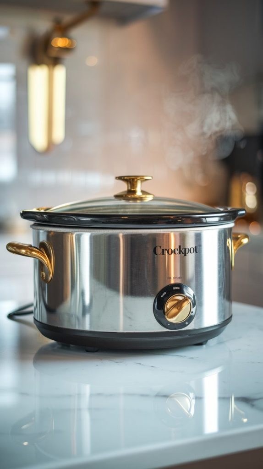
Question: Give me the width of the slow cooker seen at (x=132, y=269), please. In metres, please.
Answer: 0.367 metres

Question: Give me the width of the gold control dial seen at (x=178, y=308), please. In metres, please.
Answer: 0.049 metres

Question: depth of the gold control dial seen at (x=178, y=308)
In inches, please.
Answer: 53.6 inches

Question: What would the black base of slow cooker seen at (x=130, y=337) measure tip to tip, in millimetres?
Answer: 305 millimetres

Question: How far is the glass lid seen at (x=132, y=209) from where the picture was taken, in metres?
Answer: 1.417 metres

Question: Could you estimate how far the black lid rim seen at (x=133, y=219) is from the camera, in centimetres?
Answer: 134.4 centimetres

